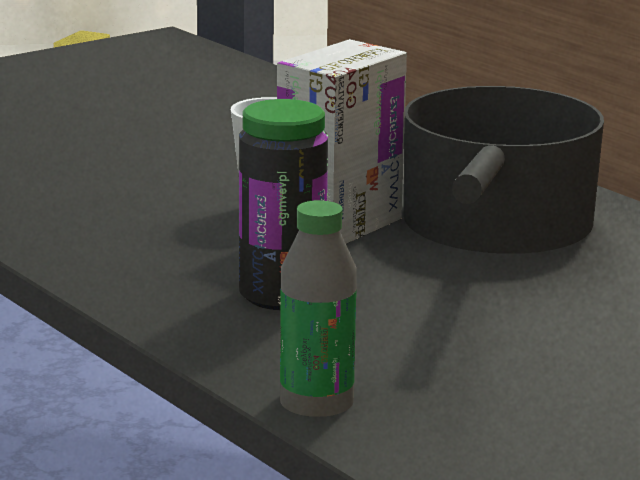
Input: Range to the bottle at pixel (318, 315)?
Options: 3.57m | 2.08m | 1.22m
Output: 1.22m
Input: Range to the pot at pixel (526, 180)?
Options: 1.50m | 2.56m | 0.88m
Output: 1.50m
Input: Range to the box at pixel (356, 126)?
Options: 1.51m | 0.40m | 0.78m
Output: 1.51m
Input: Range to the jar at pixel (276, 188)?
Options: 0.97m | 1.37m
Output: 1.37m
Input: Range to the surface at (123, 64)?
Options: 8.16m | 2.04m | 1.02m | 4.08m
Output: 2.04m
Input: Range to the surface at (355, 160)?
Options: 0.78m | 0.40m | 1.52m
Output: 1.52m
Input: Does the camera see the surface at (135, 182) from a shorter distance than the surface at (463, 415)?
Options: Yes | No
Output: No
